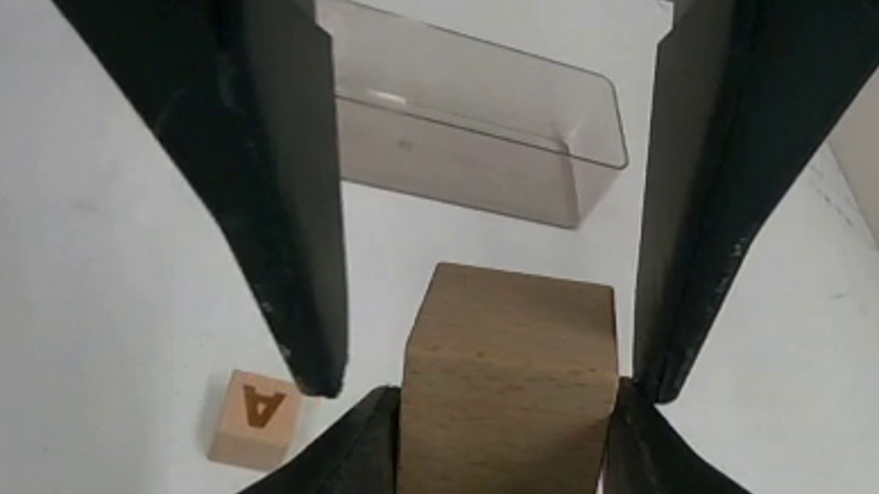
Assuming the tan cube located at x=510, y=384 and the light tan wood block located at x=257, y=411 were identical in real size, which would cover more pixels, the tan cube located at x=510, y=384 or the light tan wood block located at x=257, y=411?
A. the tan cube B. the light tan wood block
A
If this photo were rotated 90 degrees clockwise, would the tan cube located at x=510, y=384 end up above or below the light tan wood block located at x=257, y=411?
A. above B. below
B
In the camera image, which way should you move to go from the tan cube located at x=510, y=384 toward the light tan wood block located at x=257, y=411, right or left?
A. left B. right
A
Sorting objects by depth in ascending order, with depth measured from the camera, which comes last, the light tan wood block located at x=257, y=411 or the tan cube located at x=510, y=384?
A. the tan cube B. the light tan wood block
B
